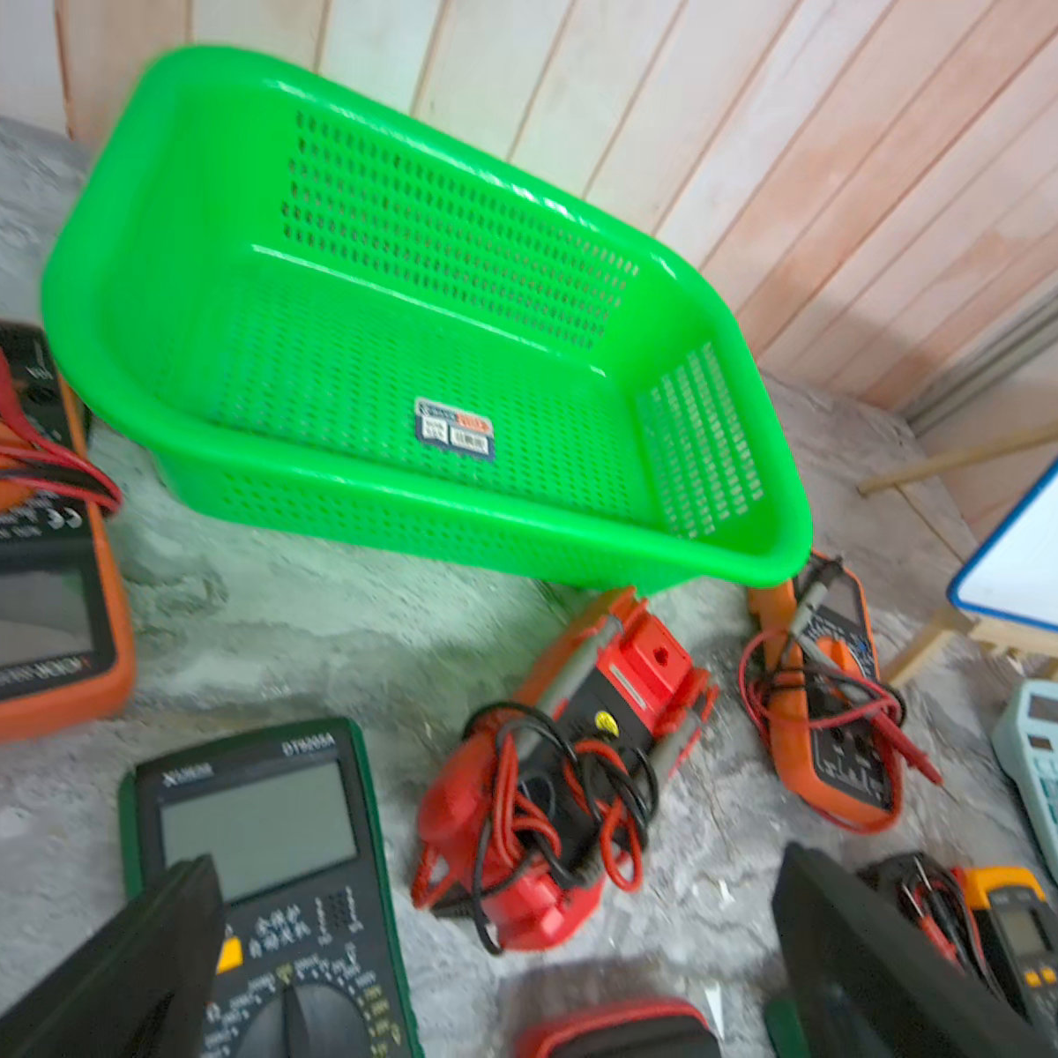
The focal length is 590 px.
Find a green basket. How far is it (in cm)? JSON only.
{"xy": [310, 273], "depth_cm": 39.3}
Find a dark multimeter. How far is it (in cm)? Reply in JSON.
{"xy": [263, 799], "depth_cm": 21.8}
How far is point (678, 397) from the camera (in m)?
0.432
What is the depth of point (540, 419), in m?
0.425
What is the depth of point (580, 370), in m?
0.473
